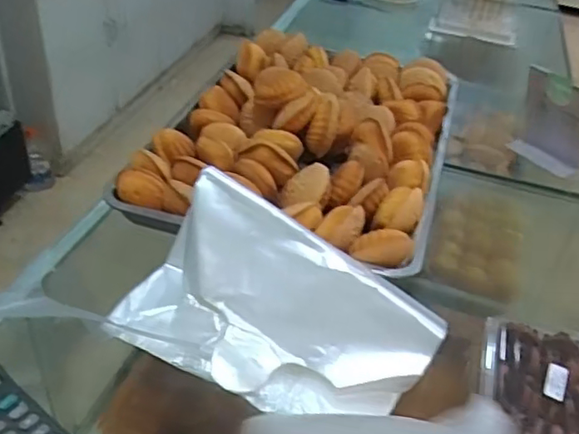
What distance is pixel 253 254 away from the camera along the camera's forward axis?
24.75 inches

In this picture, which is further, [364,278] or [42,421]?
[364,278]

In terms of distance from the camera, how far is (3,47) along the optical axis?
2.04 metres

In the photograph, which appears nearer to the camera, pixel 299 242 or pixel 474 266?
pixel 299 242

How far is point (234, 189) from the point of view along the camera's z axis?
65.0cm

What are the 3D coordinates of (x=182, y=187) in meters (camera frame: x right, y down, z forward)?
(-0.129, -0.036, 0.739)

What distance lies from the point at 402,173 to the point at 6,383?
0.53m

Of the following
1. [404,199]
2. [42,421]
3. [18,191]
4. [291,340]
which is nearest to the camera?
[42,421]

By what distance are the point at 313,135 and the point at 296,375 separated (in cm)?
39.8

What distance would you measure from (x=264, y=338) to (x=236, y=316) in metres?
0.04

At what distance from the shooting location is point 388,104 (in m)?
0.96

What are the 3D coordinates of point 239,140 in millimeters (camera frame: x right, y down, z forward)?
(-70, -107, 853)

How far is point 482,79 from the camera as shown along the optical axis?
164.6 cm

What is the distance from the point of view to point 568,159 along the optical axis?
94.1 centimetres

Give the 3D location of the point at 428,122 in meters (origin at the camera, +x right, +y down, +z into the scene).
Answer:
(0.219, -0.148, 0.958)

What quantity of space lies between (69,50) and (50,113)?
0.26m

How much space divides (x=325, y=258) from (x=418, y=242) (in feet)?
0.46

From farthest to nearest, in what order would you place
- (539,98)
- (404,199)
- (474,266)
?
(474,266), (539,98), (404,199)

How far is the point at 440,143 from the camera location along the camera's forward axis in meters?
0.90

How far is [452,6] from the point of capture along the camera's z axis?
141.0cm

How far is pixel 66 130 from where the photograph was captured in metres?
2.50

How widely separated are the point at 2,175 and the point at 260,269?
192.3 cm

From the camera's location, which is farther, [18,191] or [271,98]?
[18,191]
